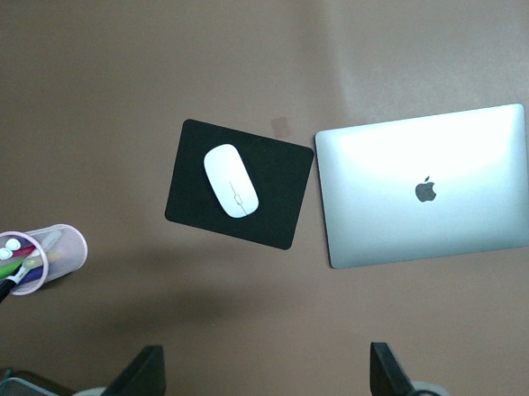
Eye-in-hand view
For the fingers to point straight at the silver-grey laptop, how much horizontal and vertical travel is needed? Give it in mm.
218 mm to the right, then 80 mm up.
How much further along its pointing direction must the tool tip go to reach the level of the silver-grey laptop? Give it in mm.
362 mm.
